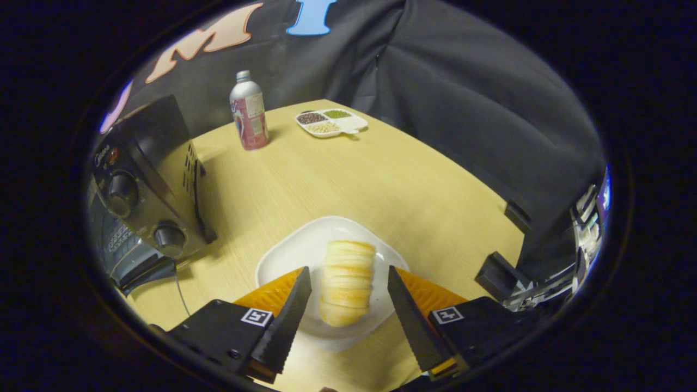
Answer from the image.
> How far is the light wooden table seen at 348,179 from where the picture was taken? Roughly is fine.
27 centimetres
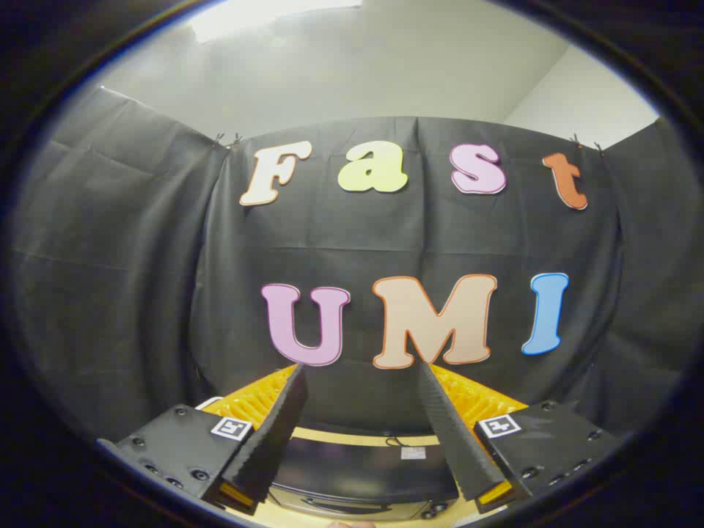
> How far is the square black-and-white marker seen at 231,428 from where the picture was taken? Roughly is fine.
6 centimetres
